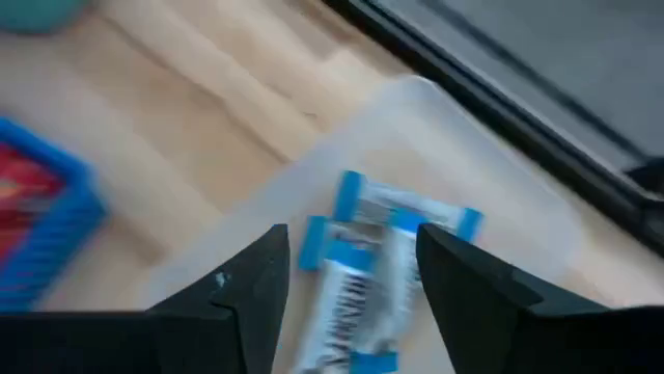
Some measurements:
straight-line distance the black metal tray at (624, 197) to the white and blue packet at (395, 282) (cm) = 19.0
